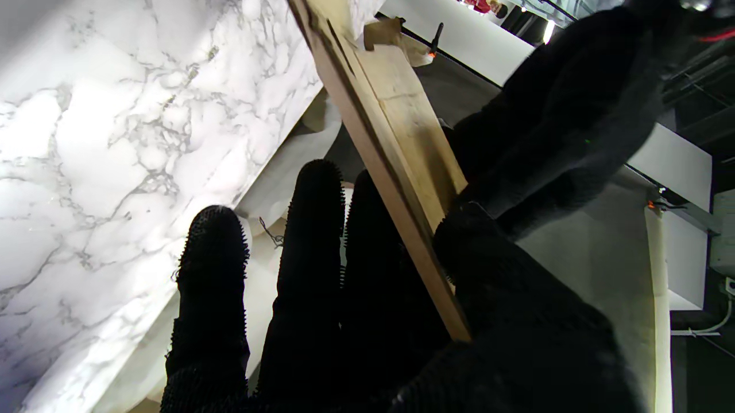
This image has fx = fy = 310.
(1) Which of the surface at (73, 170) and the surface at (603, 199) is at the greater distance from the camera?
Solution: The surface at (603, 199).
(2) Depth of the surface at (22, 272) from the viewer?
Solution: 18.5 centimeters.
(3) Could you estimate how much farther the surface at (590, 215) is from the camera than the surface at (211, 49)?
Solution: 76.6 centimeters.
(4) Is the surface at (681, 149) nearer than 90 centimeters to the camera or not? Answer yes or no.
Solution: No.
